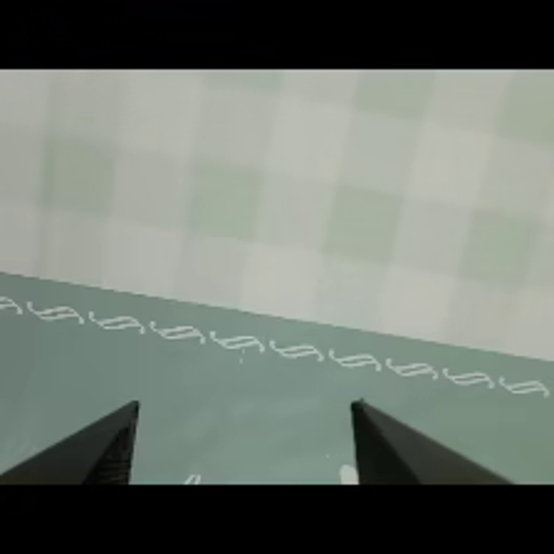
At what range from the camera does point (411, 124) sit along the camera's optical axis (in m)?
0.312

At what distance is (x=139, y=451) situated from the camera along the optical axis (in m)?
0.354

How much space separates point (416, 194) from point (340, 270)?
60 millimetres

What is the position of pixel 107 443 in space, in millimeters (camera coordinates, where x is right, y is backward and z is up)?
(-37, -159, -38)

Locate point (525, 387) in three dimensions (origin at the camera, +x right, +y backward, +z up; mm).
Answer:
(177, -353, -49)

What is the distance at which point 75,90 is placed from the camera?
0.983 feet

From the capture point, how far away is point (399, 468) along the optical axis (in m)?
0.156

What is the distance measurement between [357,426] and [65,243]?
0.205 metres

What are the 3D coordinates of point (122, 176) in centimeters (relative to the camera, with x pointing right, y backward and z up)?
(-6.5, -31.2, 7.3)

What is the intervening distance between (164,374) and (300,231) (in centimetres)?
11.8

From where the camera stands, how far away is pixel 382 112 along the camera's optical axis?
31.0 cm

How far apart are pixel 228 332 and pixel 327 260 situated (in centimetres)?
7.2

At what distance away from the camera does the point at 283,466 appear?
0.358m

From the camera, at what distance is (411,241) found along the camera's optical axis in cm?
32.7

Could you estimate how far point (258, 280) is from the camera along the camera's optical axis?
1.082 feet

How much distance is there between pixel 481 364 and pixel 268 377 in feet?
0.429

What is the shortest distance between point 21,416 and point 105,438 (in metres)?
0.214

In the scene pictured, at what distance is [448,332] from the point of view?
0.342 m
